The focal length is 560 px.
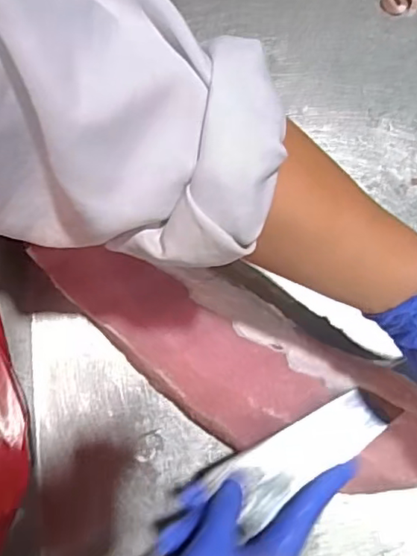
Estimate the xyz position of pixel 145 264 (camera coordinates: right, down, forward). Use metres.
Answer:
(-0.052, -0.013, 0.473)

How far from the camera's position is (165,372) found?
1.571 feet

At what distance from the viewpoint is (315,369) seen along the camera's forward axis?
0.457 meters

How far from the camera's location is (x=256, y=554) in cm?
39.1

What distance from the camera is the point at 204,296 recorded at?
47.7cm

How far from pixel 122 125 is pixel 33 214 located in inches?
3.47

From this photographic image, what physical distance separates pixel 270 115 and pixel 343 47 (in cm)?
39.2

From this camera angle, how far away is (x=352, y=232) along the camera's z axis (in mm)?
299

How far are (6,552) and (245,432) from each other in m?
0.207

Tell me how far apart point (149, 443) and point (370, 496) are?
0.192 meters

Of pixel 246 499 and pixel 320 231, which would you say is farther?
pixel 246 499

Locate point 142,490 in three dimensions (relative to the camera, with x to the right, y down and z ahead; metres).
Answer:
(-0.053, 0.171, 0.503)

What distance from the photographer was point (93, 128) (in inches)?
9.05

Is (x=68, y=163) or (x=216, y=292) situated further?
(x=216, y=292)

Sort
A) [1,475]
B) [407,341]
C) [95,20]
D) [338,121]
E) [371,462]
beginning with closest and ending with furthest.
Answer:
[95,20] → [407,341] → [1,475] → [371,462] → [338,121]

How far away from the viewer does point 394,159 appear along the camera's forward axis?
0.552 metres

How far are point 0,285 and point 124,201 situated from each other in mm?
288

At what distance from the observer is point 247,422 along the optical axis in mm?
463

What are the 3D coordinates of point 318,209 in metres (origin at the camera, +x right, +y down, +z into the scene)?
(0.059, -0.037, 0.291)

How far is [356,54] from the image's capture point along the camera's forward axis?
576 millimetres

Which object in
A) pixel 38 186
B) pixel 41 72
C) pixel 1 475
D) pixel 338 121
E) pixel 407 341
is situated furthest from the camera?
pixel 338 121

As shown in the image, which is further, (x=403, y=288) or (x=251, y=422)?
(x=251, y=422)

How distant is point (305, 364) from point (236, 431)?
77 millimetres
